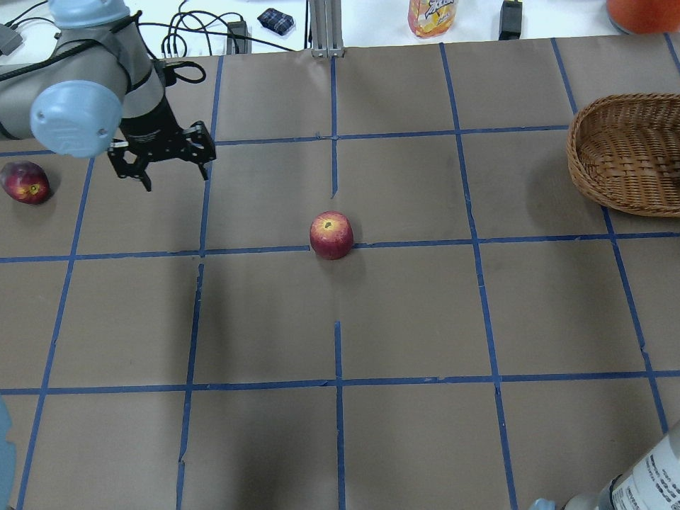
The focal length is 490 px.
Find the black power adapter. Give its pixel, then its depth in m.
(511, 19), 1.157 m
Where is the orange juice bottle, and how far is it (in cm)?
(426, 18), 115.5 cm
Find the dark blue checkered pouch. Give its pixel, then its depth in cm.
(278, 22), 120.9 cm
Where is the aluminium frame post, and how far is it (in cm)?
(325, 15), 96.9 cm
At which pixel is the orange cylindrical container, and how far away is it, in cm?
(641, 17), 110.2 cm
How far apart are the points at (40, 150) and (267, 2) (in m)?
0.667
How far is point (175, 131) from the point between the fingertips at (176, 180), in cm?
12.2
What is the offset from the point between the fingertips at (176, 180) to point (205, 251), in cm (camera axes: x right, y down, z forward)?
2.2, 11.5, 10.3
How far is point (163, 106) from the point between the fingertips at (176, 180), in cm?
16.5
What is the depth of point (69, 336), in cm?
84.1
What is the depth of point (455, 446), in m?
0.740
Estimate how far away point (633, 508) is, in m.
0.423
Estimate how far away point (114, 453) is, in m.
0.762
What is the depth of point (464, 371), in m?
0.780
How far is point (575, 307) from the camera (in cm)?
81.3
